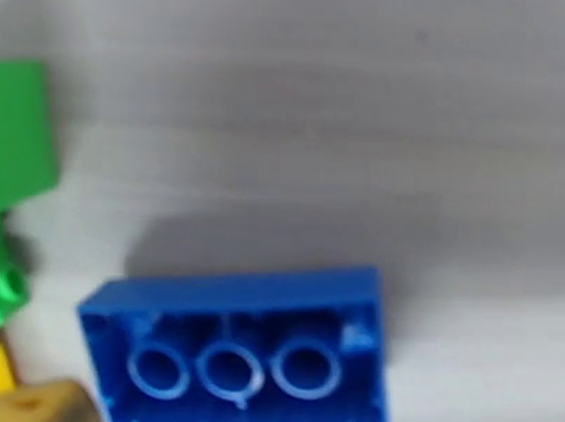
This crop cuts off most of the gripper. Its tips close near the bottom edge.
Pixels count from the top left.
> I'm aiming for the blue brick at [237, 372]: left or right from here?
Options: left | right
left
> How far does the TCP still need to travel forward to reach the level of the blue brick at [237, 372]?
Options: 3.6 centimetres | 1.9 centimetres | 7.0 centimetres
1.9 centimetres
